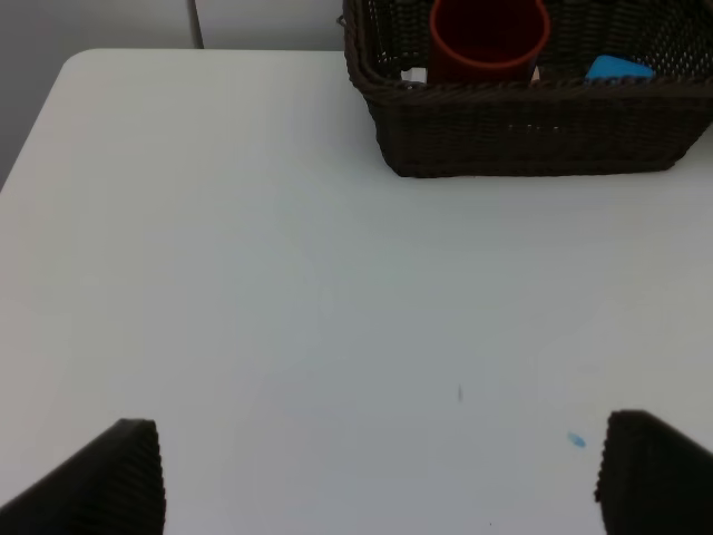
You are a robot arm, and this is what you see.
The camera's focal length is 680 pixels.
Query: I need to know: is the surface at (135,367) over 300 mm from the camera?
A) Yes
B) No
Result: A) Yes
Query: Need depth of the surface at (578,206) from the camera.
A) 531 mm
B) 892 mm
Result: A) 531 mm
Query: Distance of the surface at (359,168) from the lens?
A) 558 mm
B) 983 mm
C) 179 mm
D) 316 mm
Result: A) 558 mm
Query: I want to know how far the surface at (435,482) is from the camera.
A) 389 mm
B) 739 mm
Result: A) 389 mm
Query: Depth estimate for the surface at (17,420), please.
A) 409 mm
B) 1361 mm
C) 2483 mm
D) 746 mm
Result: A) 409 mm
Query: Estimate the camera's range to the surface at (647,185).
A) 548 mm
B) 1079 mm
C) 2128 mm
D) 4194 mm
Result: A) 548 mm
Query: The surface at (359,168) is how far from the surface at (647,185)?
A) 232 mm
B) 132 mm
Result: A) 232 mm
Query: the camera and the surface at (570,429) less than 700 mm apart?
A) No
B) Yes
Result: B) Yes
